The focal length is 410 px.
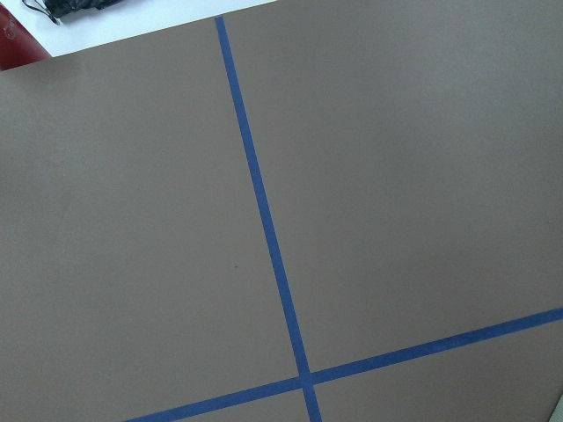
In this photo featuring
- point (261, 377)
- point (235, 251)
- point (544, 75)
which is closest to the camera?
point (261, 377)

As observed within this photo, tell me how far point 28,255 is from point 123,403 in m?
0.17

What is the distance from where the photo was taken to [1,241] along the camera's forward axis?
414 millimetres

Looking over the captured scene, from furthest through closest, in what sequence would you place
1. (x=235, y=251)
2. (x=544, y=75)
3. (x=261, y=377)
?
(x=544, y=75) → (x=235, y=251) → (x=261, y=377)

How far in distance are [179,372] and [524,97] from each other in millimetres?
434

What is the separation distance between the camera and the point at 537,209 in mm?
387

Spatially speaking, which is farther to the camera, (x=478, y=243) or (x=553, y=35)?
(x=553, y=35)

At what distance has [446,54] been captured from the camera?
17.19 inches

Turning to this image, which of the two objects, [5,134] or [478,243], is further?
[5,134]

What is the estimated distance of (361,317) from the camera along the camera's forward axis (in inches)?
14.66

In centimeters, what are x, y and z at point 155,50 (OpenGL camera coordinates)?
(-14.3, 18.4, -46.1)

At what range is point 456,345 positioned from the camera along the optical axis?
0.36 m

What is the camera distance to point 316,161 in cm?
41.5

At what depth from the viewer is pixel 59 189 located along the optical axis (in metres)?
0.42

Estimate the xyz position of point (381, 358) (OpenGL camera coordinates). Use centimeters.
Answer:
(8.8, -12.9, -36.3)

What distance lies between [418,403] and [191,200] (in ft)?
0.92

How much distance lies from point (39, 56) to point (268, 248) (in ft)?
1.27

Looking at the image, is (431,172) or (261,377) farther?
(431,172)

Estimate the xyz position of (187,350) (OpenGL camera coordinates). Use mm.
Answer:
(-86, -126, -375)

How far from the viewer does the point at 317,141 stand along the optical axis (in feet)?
1.38

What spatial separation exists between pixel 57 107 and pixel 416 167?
15.35 inches

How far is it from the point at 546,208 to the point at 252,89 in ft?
1.04

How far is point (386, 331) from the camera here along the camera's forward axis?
14.49 inches
